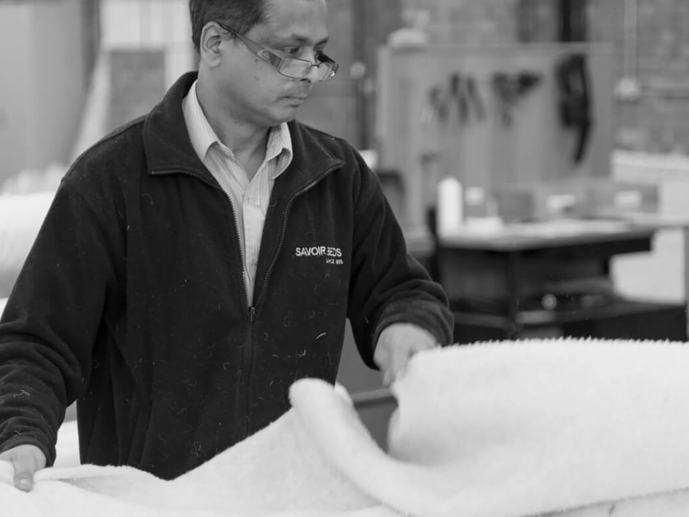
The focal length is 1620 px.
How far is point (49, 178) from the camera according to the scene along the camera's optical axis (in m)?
6.17

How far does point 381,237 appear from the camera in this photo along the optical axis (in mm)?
2282

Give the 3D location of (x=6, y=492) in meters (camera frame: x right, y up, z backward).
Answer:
(-0.36, -0.25, -1.76)

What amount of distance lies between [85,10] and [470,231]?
493 cm

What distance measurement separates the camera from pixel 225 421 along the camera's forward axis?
7.01ft

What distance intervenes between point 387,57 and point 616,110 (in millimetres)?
2208

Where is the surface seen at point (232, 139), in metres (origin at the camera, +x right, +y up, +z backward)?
(-0.15, 0.16, -2.14)

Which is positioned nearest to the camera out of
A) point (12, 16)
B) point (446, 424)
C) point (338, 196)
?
point (446, 424)

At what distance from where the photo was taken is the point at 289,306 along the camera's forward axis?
2154 mm

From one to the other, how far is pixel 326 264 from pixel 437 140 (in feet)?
17.3

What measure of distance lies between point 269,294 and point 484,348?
379mm

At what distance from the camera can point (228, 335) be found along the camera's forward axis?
213cm

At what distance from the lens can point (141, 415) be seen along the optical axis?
2156mm

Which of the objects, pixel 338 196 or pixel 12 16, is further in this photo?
pixel 12 16

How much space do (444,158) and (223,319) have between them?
539 cm

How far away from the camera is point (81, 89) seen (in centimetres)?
1087

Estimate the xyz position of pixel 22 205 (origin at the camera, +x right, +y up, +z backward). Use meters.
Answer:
(-0.67, 0.11, -3.40)

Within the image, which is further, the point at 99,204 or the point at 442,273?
the point at 442,273

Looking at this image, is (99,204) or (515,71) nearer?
(99,204)

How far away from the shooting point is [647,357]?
1.79 meters

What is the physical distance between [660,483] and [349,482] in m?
0.39

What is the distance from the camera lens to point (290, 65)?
206 cm

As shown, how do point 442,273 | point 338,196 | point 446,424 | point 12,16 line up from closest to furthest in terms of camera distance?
point 446,424 < point 338,196 < point 442,273 < point 12,16
